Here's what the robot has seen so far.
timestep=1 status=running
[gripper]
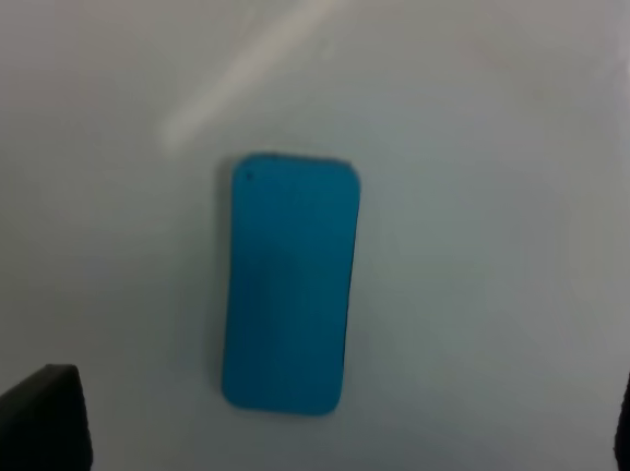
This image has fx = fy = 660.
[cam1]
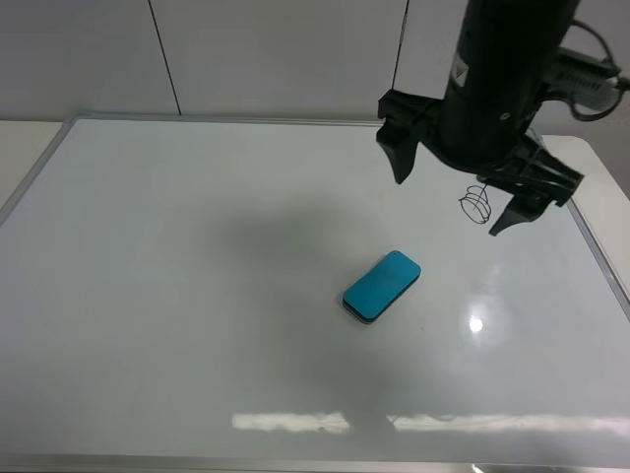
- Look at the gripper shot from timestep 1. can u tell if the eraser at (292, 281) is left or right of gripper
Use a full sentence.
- Horizontally, the eraser at (292, 281) is offset from the gripper to the left.
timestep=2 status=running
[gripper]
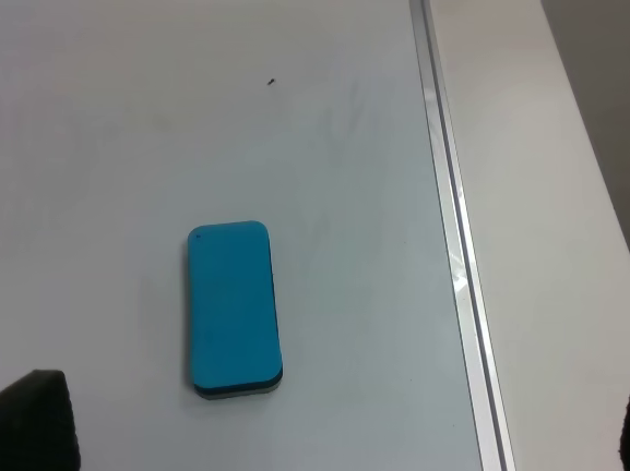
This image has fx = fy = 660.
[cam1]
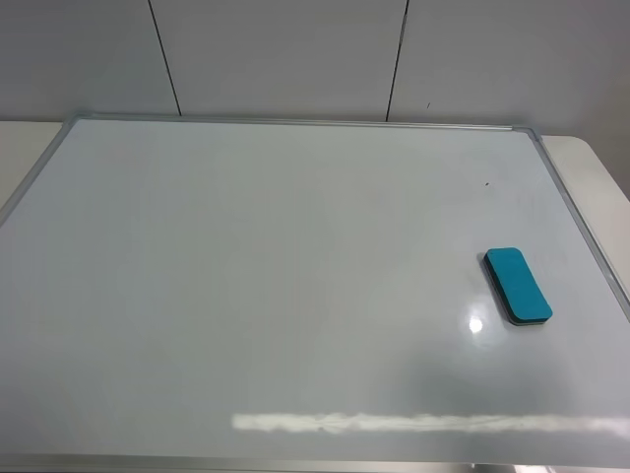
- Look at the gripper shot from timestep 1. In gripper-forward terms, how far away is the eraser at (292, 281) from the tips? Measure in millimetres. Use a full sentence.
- Measured along the approach axis, the fingertips are short of the eraser at (292, 281) by 132 mm.
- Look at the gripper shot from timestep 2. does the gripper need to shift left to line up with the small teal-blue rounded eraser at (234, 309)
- yes
